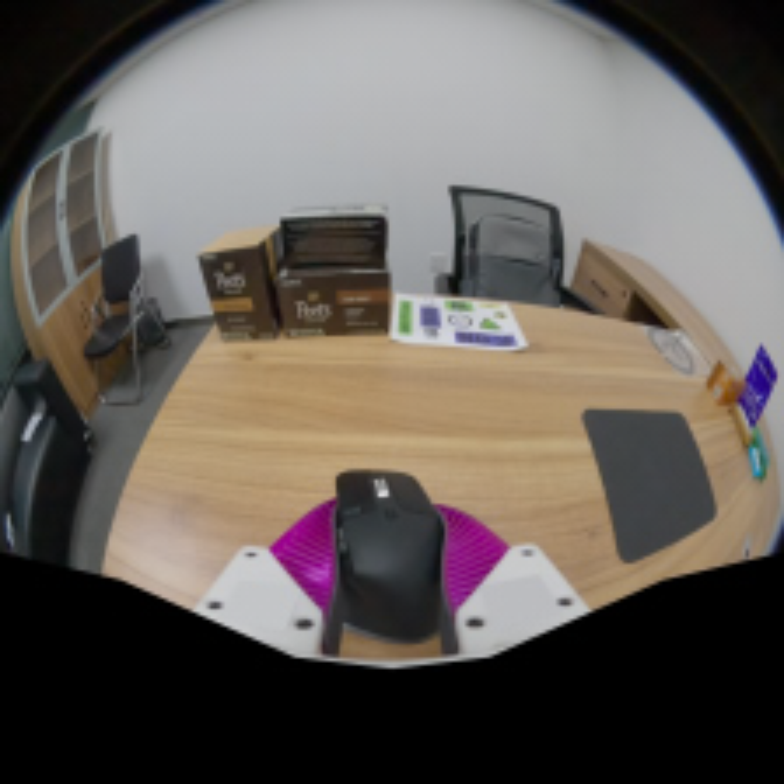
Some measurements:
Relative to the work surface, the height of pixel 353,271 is 0.097 metres.
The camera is 0.250 metres above the work surface.
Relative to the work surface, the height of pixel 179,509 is 0.000 metres.
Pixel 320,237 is 0.142 metres above the work surface.
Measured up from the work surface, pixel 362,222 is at 0.160 metres.
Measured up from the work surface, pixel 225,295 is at 0.081 metres.
